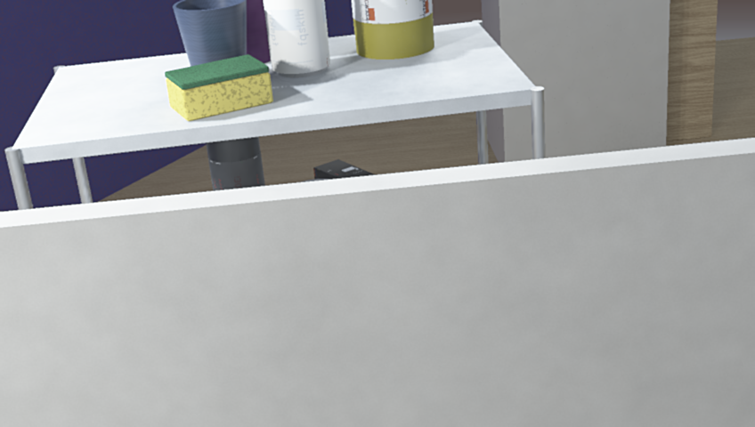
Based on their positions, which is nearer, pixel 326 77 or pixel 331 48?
pixel 326 77

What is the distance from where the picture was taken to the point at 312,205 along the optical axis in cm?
53.1

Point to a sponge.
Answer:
(219, 87)

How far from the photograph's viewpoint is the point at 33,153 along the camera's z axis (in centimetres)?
99.9

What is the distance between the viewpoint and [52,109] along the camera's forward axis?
1.100 m

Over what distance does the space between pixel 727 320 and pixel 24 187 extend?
0.679 metres

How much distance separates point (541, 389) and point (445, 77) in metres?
0.559

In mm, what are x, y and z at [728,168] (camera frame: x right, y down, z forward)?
(175, -22, 537)

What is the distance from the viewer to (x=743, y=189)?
54.2cm

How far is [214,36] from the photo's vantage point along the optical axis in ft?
3.548

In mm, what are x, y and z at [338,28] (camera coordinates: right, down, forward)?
(-204, -976, 5661)

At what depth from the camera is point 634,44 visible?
402.9cm

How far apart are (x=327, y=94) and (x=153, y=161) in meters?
3.630

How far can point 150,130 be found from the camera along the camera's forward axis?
1.012 meters

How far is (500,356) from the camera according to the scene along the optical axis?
22.52 inches

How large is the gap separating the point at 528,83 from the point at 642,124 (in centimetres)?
323.4

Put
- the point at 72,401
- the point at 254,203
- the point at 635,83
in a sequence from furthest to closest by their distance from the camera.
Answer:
the point at 635,83 > the point at 72,401 > the point at 254,203

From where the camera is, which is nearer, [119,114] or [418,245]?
[418,245]
